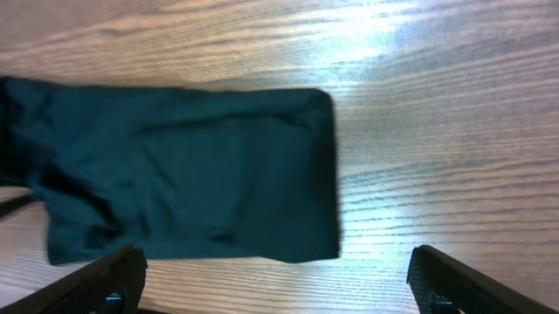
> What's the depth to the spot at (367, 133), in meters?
Around 0.244 meters.
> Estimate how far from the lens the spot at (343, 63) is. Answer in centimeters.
Around 23.4 centimeters.
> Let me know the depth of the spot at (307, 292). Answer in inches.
Around 12.2 inches.
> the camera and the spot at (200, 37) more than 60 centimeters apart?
No.
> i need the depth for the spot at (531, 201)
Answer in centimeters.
Around 22.1 centimeters.
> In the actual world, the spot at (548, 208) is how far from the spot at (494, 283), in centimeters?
Around 22.3 centimeters.
